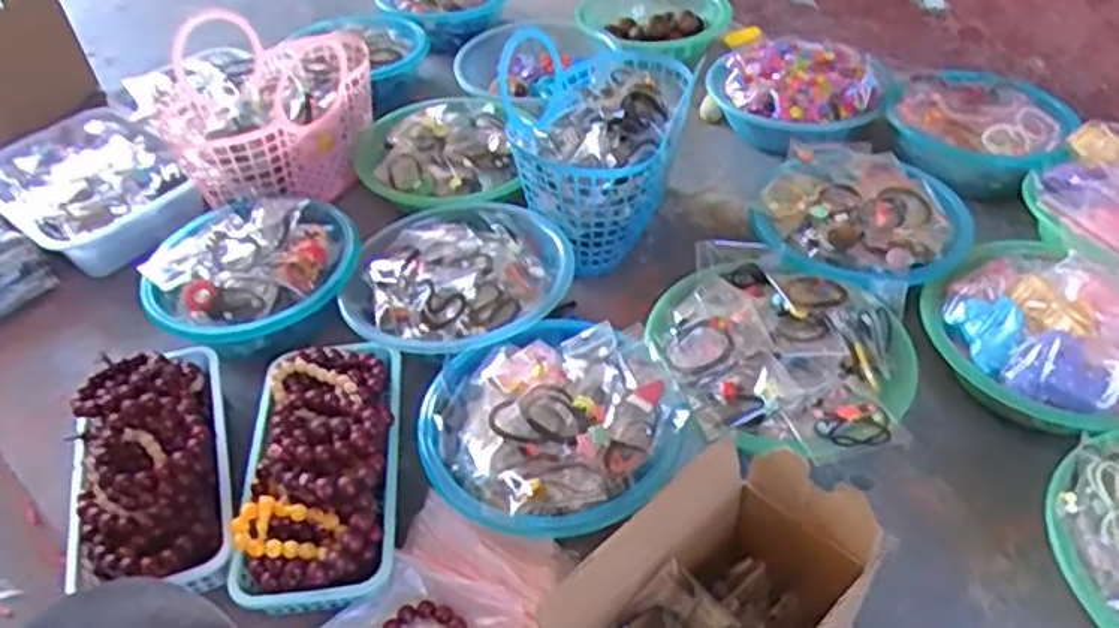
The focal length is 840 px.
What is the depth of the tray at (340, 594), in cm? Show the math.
Opposite edges: (345, 343), (298, 614)
Real size ≈ 23.7 cm
Size in pixels = √((345 − 298)² + (614 − 343)²) = 275 px
Distance from the camera = focal length × real size / size in pixels = 840 × 23.7 / 275 = 72.4 cm
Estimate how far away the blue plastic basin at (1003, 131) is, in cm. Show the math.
Opposite edges: (887, 119), (1081, 119)
Real size ≈ 24.3 cm
Size in pixels = 1081 − 887 = 194 px
Distance from the camera = focal length × real size / size in pixels = 840 × 24.3 / 194 = 105.2 cm
